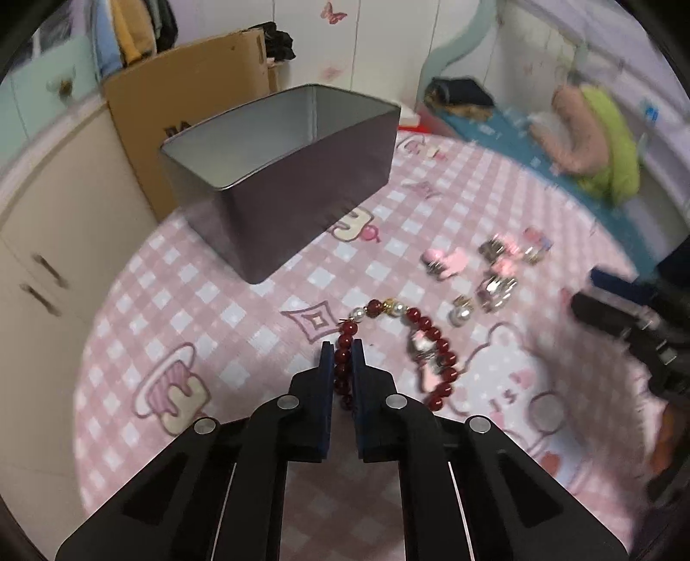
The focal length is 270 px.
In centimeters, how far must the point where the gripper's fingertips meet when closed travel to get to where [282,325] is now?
3.5

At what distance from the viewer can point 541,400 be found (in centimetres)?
11.5

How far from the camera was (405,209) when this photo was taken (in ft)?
0.625

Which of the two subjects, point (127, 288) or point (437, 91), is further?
point (437, 91)

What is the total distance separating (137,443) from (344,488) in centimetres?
11.1

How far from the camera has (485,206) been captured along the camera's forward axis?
0.660 ft

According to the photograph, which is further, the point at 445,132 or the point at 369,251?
the point at 445,132

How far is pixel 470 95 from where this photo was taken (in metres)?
0.946

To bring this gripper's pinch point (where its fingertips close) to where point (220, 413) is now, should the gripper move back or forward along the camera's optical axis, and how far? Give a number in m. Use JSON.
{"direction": "back", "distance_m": 0.020}

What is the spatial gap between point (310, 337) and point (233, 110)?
16.5 centimetres

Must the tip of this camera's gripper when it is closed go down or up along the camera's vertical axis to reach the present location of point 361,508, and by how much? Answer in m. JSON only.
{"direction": "down", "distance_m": 0.065}

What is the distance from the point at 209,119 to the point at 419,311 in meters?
0.185

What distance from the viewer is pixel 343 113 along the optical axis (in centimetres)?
18.9

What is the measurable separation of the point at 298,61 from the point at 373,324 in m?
1.405

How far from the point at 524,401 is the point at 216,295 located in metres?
0.191

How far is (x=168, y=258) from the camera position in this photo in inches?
6.26

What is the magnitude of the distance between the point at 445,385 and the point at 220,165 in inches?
8.26

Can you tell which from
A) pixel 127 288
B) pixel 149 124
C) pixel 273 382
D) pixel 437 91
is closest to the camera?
pixel 273 382

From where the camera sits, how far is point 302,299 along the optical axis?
0.481 feet

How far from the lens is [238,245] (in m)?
0.123

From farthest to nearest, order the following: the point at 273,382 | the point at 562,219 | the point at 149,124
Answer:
the point at 149,124 > the point at 562,219 > the point at 273,382

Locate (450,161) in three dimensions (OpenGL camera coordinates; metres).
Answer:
(0.113, 0.130, -0.237)

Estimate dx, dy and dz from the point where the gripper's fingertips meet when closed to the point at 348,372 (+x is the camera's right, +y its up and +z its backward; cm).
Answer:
(0.4, -0.6, 0.8)

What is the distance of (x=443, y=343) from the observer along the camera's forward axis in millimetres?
130

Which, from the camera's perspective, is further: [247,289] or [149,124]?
[149,124]

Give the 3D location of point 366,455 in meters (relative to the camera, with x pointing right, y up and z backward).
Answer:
(0.008, -0.048, -0.066)

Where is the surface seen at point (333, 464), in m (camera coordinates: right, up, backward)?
(-0.003, -0.080, -0.101)
